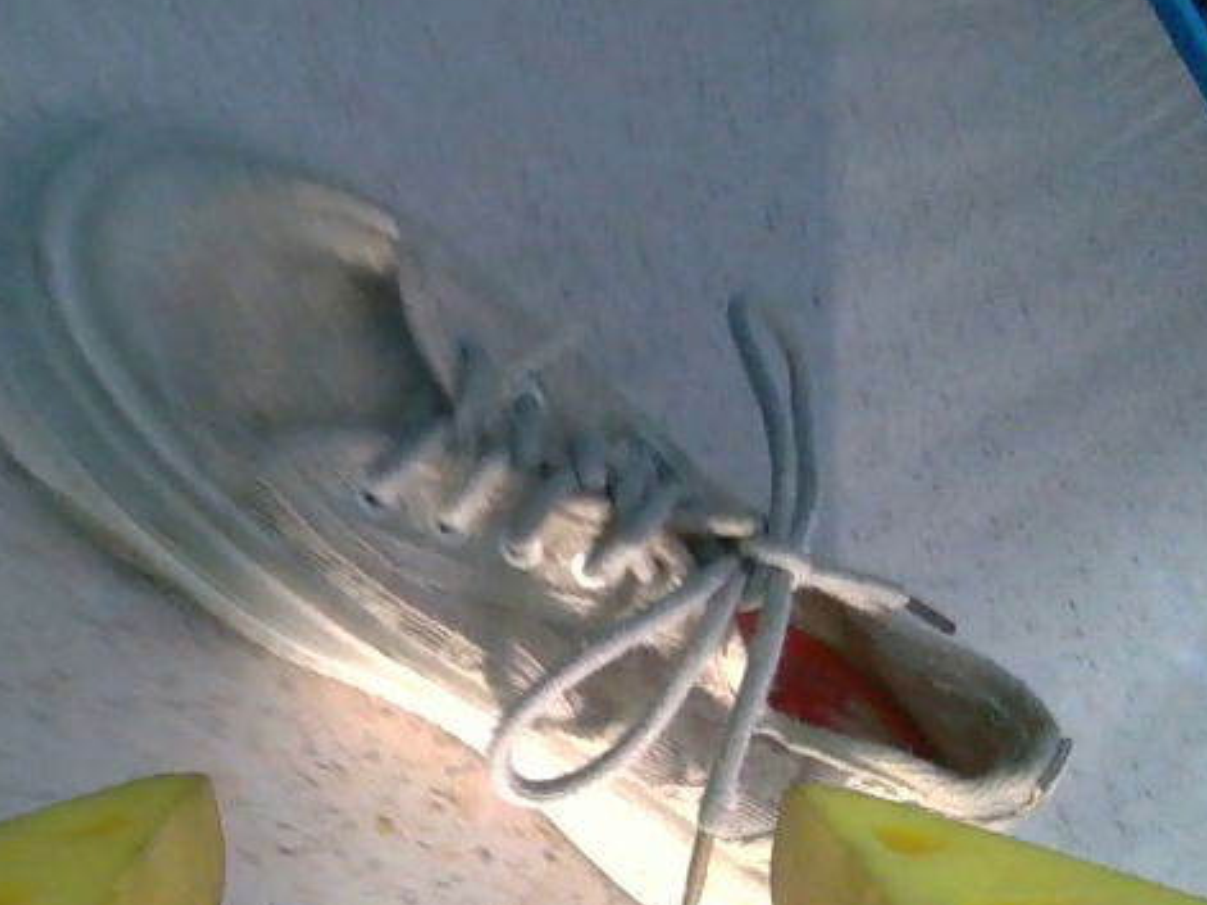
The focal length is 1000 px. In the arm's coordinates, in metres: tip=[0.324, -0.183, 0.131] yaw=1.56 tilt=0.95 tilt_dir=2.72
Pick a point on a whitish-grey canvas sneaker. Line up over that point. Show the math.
Whitish-grey canvas sneaker: at (252, 375)
Going straight down, the gripper lands at: (182, 843)
Offset right in the image: about -0.005 m (measured in the arm's xy plane; from this camera angle, the point appears right of the landing spot)
Offset up in the image: about 0.085 m
Image right, in the arm's axes = (cos(yaw), sin(yaw)) = (cos(1.56), sin(1.56)) = (0.011, 1.000)
Image up, in the arm's axes = (-sin(yaw), cos(yaw)) = (-1.000, 0.011)
Move = offset right * image right + offset up * image up = -0.005 * (0.011, 1.000) + 0.085 * (-1.000, 0.011) = (-0.085, -0.004) m
Target = tip + move = (0.324, -0.183) + (-0.085, -0.004) = (0.239, -0.187) m
Distance to move = sqrt((-0.085)^2 + (-0.004)^2) = 0.085 m
Lined up already (within 0.02 m)? 0.085 >= 0.02, so no
